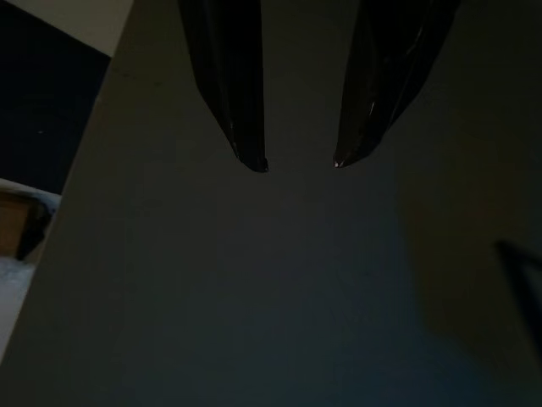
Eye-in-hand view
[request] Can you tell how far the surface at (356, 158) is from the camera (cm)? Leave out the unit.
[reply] 9.9
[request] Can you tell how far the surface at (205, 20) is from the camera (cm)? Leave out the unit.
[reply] 6.5
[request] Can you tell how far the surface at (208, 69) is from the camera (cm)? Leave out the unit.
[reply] 7.2
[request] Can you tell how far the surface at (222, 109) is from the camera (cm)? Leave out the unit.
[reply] 8.0
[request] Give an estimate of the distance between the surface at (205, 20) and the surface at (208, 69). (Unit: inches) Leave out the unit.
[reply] 0.4
